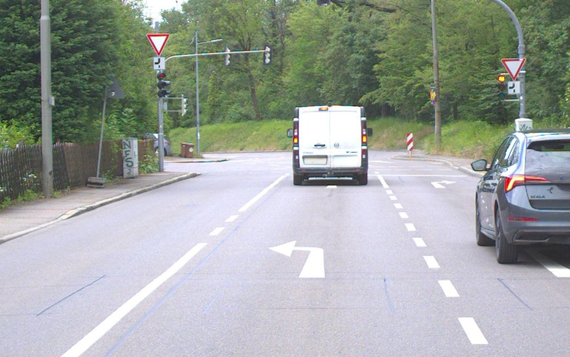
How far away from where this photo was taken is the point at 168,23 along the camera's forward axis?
181 ft

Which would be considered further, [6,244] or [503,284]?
[6,244]

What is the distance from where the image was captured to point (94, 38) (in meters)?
38.5

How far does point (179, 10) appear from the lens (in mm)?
53538

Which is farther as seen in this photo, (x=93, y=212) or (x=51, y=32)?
(x=51, y=32)

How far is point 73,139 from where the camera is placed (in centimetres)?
3848

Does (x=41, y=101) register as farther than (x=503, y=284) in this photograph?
Yes

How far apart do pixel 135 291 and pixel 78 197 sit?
19465mm

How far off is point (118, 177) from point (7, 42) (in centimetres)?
547

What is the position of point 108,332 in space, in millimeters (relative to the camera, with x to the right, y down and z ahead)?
(-1318, 1137, 12309)

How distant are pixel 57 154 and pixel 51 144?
2894 mm

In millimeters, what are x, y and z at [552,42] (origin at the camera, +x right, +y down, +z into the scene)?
(10011, -5035, 61162)

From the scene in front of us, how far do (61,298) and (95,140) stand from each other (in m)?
24.2

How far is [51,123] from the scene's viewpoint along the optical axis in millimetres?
37839

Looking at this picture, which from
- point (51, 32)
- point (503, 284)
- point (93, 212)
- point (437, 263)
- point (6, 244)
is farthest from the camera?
point (51, 32)

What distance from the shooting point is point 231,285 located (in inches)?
621

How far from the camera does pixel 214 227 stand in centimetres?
2463

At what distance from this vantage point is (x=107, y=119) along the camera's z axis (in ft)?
133

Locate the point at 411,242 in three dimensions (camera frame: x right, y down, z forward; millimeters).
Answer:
(1654, 827, 21386)

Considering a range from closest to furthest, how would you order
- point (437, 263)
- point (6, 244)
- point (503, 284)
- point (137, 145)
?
point (503, 284)
point (437, 263)
point (6, 244)
point (137, 145)

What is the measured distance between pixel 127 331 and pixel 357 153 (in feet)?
90.5

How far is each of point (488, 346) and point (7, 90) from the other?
92.8 ft

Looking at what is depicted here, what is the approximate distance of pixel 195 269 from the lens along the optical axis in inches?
693
